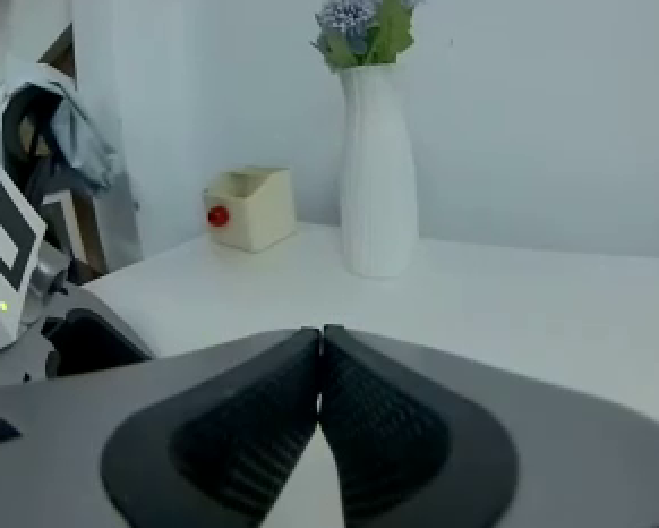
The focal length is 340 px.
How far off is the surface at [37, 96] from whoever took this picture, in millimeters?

456 millimeters

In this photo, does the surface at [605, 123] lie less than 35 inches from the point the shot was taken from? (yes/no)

yes

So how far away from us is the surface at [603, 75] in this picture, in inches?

13.4 inches

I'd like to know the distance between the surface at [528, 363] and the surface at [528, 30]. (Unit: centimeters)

43.3 centimeters

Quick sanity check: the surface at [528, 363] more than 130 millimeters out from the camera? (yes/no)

yes

